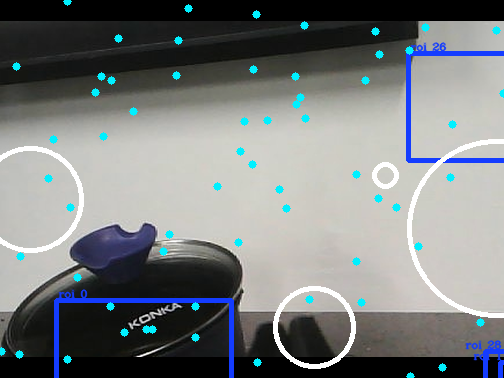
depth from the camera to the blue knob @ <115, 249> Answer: 16.2 inches
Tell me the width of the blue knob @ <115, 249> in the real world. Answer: 2.2 inches
